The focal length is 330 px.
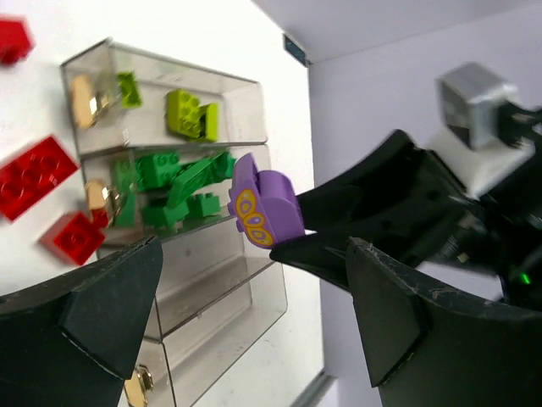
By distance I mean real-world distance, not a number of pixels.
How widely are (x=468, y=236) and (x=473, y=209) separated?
39 mm

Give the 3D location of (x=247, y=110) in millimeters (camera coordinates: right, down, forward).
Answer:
(-23, -129, 448)

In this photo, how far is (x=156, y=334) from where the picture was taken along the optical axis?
0.896 feet

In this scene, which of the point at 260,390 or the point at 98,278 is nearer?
the point at 98,278

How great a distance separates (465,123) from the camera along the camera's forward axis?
8.07 inches

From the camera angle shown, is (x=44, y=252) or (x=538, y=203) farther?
(x=44, y=252)

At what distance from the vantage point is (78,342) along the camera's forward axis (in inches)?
3.32

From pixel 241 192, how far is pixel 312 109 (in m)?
0.640

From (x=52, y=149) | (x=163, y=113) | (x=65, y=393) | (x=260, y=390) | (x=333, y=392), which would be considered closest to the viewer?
(x=65, y=393)

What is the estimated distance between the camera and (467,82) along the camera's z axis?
20.1cm

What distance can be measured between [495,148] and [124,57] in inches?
11.18

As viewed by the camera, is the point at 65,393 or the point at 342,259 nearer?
the point at 65,393

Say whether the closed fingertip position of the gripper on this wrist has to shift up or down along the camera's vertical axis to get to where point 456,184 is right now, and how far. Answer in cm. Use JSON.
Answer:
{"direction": "up", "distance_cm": 3.1}

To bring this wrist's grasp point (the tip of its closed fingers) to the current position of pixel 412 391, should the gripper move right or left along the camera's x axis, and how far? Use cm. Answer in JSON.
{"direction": "right", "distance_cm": 4.3}

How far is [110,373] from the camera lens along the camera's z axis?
102 millimetres

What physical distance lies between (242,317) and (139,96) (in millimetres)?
320

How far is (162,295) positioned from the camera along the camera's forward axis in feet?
1.171

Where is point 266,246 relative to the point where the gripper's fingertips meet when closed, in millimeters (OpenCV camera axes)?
(7, 11, 86)

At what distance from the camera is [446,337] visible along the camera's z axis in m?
0.066

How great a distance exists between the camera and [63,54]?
10.87 inches

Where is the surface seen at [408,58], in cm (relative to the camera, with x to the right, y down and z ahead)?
(30.1, -30.9, 69.0)

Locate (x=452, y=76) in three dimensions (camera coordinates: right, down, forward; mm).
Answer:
(121, -83, 211)

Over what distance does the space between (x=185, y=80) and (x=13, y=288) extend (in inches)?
10.00

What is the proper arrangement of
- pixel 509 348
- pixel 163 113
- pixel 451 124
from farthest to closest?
pixel 163 113 > pixel 451 124 > pixel 509 348

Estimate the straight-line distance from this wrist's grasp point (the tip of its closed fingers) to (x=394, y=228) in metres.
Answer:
0.106

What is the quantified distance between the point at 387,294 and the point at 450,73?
7.16 inches

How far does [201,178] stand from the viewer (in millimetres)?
367
